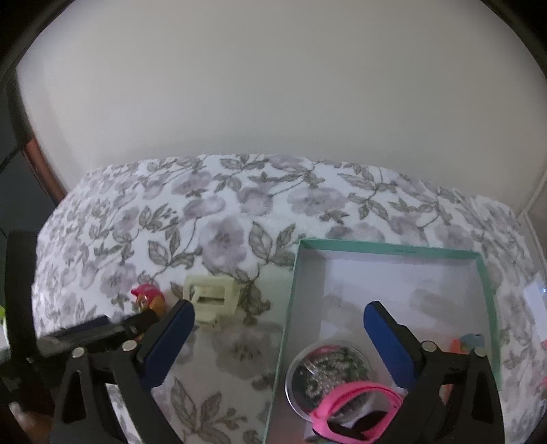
In the actual world, the pink wristband located at (356, 400) is how far from the puppy located at (149, 299)? Reply in plain English.
Best guess: 203 millimetres.
What's the length of the vector from the spot at pixel (262, 116) to the spot at pixel (144, 258)? Reply in plain English.
I get 298 millimetres.
How far into the scene is the puppy located at (149, 299), counting from the camera? Reply in plain English.
The camera is 176 millimetres from the puppy located at (149, 299).
Depth of the pink wristband located at (356, 400) from the viewer? Reply in plain English.
Somewhere near 110 millimetres.
how far away is the spot at pixel (148, 171) from the camera in this shot
Reply in plain English.
392 millimetres from the camera.
Between the spot at pixel (236, 405) and the spot at pixel (244, 224), how much farther out is the latter? Reply in plain English.
Around 121 millimetres deeper.
Tell me the distance between the camera and the spot at pixel (232, 239). Reply in plain English.
Around 250 millimetres.
